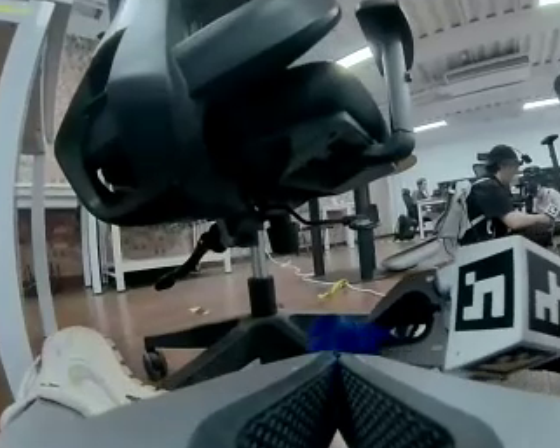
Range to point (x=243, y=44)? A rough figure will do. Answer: 20 cm
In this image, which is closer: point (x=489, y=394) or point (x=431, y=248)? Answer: Point (x=489, y=394)
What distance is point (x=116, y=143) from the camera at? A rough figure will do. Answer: 24 cm
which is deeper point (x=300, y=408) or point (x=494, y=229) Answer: Point (x=494, y=229)
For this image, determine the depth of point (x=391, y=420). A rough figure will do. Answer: 7 cm
